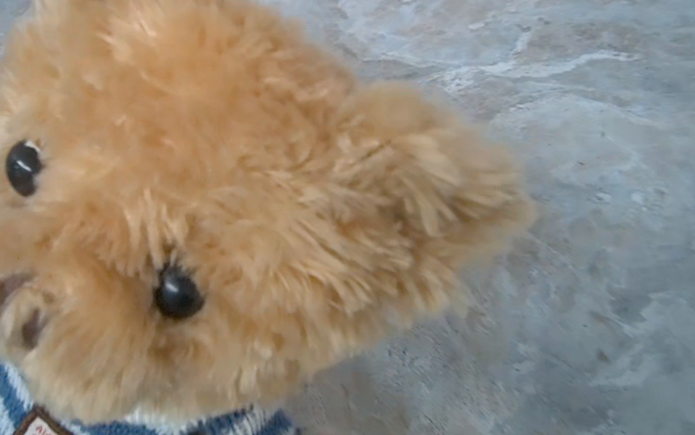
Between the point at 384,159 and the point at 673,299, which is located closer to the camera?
the point at 384,159

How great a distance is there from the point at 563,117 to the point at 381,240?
269mm

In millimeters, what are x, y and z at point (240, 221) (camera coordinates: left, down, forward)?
(22, 1, 95)

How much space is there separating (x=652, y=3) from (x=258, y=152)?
37.9 centimetres

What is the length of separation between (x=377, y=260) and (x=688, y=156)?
0.944ft

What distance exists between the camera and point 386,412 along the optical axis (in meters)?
0.243

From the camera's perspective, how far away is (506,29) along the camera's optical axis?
0.365 metres

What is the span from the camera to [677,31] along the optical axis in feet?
1.199

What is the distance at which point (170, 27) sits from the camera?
10.0cm

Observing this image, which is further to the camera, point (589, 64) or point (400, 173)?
point (589, 64)

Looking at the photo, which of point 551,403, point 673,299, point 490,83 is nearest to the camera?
point 551,403

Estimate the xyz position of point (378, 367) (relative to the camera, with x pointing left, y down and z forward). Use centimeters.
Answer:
(-1.1, 6.7, 25.3)

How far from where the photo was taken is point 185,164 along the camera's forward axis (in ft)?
0.316

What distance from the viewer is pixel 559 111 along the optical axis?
0.331m

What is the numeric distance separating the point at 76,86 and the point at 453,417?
0.210 meters

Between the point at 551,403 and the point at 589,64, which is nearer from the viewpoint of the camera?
the point at 551,403

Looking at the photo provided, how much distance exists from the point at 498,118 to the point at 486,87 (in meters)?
0.025

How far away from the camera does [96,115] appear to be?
0.099 meters

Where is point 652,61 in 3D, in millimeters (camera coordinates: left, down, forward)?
(-185, -93, 353)

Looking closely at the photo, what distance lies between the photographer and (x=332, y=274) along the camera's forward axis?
96mm

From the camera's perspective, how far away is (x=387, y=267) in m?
0.097

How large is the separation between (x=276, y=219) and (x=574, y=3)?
0.359m

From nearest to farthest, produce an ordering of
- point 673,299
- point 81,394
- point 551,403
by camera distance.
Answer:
point 81,394 → point 551,403 → point 673,299
